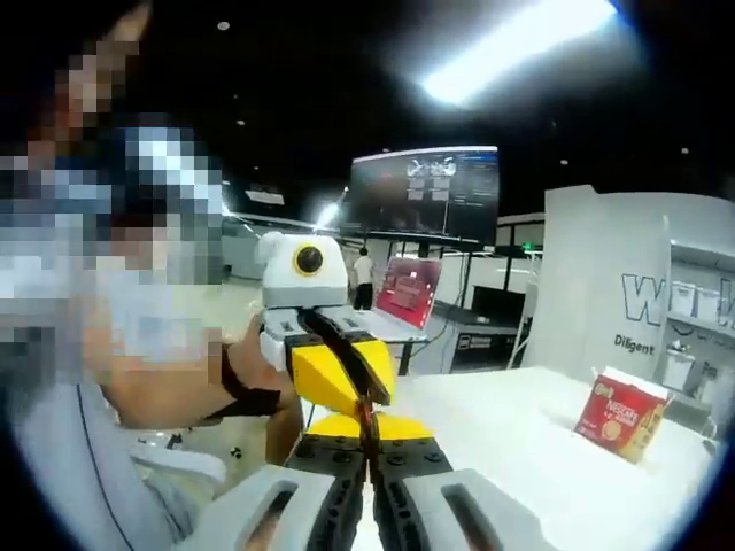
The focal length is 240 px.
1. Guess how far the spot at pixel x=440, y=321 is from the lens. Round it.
Looks like 2.46 m.
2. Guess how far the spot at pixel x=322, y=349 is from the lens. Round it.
Looks like 0.13 m.
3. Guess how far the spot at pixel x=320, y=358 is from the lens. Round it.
Looks like 0.12 m.
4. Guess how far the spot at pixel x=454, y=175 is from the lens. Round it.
Looks like 0.67 m.
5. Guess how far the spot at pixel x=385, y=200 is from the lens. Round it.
Looks like 0.85 m.
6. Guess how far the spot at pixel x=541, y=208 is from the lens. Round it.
Looks like 2.78 m.
